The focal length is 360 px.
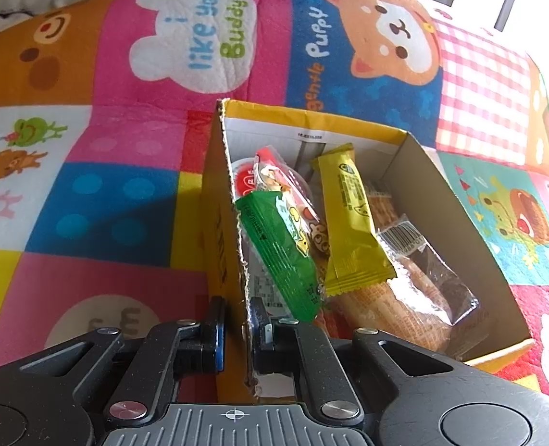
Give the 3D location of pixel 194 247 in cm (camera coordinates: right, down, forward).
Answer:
(-5.3, 1.6, 23.5)

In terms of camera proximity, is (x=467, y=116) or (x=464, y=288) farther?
(x=467, y=116)

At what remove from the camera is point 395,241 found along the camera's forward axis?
0.193 meters

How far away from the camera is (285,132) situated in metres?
0.246

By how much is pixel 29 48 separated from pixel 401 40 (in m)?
0.429

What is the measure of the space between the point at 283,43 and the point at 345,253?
0.891 feet

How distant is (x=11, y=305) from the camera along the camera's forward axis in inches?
6.56

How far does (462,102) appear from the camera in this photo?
16.16 inches

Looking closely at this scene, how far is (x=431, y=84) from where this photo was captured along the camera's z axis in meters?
0.395

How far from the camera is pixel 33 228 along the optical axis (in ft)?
0.686

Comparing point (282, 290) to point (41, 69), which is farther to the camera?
point (41, 69)

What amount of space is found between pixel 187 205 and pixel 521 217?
1.366 feet

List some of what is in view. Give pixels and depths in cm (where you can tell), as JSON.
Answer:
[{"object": "clear-wrapped pastry", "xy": [424, 280]}, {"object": "green packet", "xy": [280, 252], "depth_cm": 15.7}, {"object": "yellow cardboard box", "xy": [223, 238]}, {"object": "yellow packet", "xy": [350, 218], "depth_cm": 19.1}]

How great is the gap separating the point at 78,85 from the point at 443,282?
1.178ft

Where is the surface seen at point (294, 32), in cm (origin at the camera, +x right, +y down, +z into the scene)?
(2.6, -20.4, 35.1)

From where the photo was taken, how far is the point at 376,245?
6.69 inches

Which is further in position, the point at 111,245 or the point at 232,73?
the point at 232,73

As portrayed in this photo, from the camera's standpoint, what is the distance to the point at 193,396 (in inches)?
6.28
